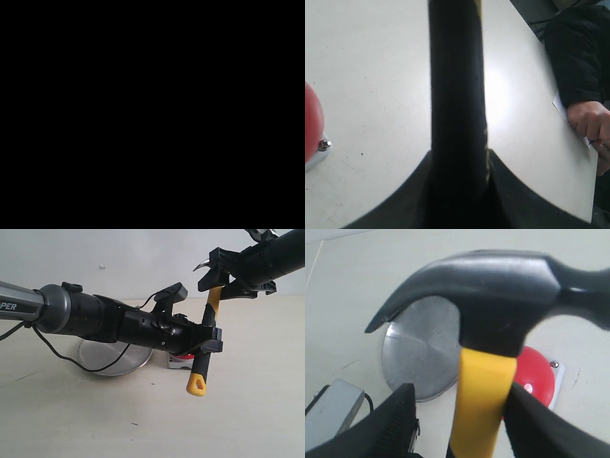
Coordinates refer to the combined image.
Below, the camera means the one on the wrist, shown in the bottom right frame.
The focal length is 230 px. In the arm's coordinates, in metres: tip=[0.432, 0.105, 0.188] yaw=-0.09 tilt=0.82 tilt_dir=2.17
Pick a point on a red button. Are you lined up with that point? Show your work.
Red button: pixel (536, 373)
Where the gripper would land if lowered vertically: (542, 398)
Offset right in the picture ≈ -0.004 m
Offset up in the picture ≈ 0.027 m
Picture right, in the arm's axes = (cos(yaw), sin(yaw)) = (cos(-0.09), sin(-0.09)) = (0.996, -0.090)
Picture up, in the arm's axes = (-sin(yaw), cos(yaw)) = (0.090, 0.996)
Move = offset right * picture right + offset up * picture up = -0.004 * (0.996, -0.090) + 0.027 * (0.090, 0.996) = (-0.002, 0.027) m
Goal = tip + move = (0.432, 0.105) + (-0.002, 0.027) = (0.430, 0.132) m
Length of the move = sqrt((-0.002)^2 + 0.027^2) = 0.027 m
Lined up (within 0.02 m)? 0.027 >= 0.02, so no
